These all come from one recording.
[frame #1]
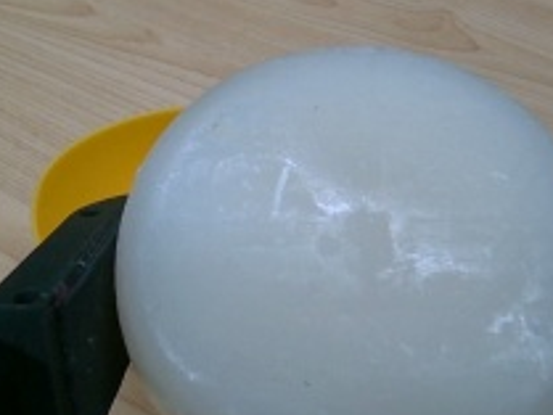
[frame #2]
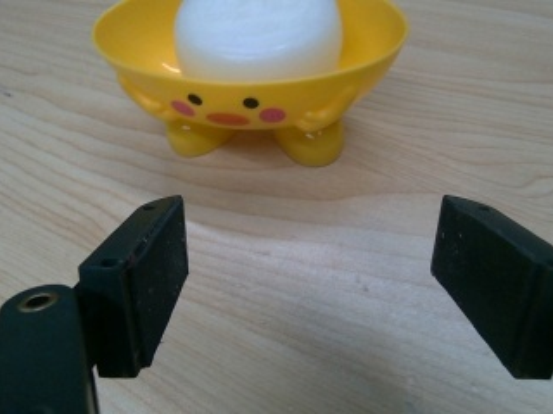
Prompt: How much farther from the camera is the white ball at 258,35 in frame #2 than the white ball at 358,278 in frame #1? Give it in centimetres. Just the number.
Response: 6.6

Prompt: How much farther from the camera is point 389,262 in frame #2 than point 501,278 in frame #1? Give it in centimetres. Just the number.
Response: 8.3

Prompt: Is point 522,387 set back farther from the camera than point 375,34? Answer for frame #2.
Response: no

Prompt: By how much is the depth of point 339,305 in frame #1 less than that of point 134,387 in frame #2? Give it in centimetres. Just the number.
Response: 6.8

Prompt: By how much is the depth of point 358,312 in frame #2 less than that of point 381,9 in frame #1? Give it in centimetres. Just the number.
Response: 12.3

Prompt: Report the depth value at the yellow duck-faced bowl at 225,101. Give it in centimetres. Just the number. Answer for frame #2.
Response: 13.3

